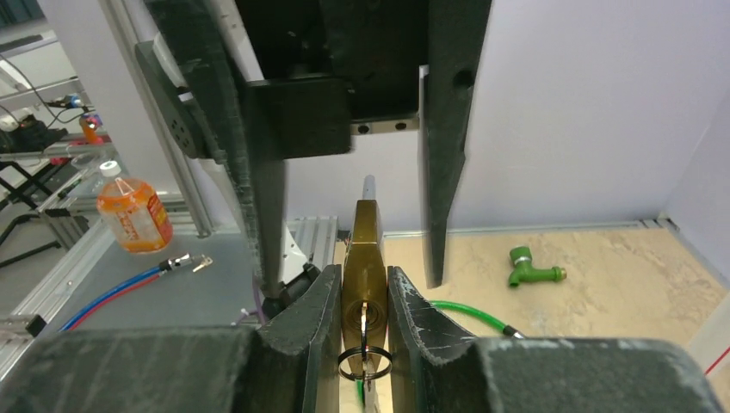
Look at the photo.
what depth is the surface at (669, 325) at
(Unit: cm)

60.0cm

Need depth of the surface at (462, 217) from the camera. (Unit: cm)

86.0cm

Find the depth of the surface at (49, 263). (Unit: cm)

197.8cm

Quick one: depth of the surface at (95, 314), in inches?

26.5in

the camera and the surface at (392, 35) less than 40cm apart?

Yes

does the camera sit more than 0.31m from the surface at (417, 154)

Yes

